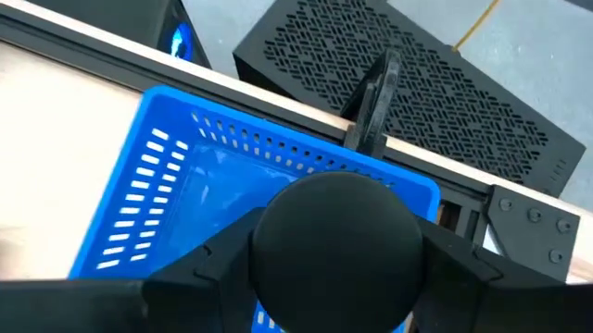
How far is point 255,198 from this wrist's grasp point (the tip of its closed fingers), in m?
0.09

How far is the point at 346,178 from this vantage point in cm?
8.0

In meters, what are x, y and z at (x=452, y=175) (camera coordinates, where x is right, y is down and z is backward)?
(0.100, 0.004, -0.193)

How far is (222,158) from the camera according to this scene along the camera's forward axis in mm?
191

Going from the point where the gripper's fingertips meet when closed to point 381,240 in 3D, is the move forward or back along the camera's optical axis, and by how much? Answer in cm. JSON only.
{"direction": "back", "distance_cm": 3.2}

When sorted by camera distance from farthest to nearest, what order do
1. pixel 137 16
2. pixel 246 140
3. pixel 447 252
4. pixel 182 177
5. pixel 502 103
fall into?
1. pixel 137 16
2. pixel 502 103
3. pixel 182 177
4. pixel 246 140
5. pixel 447 252

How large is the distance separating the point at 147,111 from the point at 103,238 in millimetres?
61

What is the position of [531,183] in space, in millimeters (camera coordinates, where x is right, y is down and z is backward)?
(382, 24, -486)

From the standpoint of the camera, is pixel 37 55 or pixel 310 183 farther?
pixel 37 55

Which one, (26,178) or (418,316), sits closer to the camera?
(418,316)

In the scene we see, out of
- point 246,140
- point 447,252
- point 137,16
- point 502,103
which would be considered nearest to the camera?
point 447,252

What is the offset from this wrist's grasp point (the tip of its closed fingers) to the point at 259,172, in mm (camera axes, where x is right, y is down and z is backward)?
(-34, -16, -83)

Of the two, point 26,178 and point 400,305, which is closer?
point 400,305

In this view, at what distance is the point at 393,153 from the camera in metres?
0.19

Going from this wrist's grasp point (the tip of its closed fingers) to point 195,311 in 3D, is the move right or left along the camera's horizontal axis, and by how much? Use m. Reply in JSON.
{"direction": "left", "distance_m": 0.027}

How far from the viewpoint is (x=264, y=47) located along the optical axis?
1.567ft

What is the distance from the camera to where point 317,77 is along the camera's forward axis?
1.587ft

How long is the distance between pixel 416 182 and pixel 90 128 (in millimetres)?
197

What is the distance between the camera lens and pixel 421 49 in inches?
19.78

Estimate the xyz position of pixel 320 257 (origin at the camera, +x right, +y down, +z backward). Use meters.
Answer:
(0.006, 0.023, -0.077)

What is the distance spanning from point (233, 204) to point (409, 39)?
17.94 inches

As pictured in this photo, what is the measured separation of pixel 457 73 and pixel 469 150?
131 millimetres

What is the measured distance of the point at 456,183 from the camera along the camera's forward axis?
0.635 ft

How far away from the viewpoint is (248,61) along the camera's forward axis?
1.546ft

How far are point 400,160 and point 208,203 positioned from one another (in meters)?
0.12

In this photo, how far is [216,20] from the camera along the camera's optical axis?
1014mm

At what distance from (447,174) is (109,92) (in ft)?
0.74
